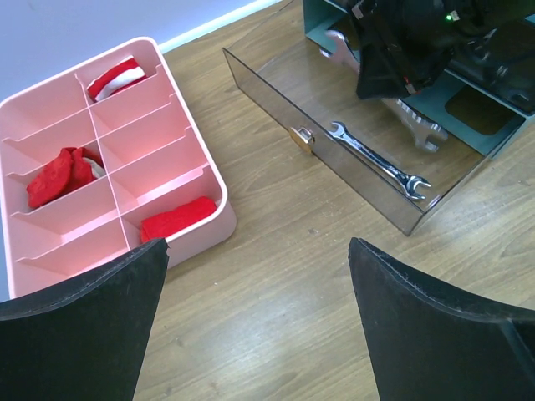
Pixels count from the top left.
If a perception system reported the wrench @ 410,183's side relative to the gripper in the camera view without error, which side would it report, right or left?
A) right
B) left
A
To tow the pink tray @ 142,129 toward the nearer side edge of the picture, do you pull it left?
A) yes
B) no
A
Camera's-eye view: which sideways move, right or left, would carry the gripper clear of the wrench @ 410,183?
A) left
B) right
A
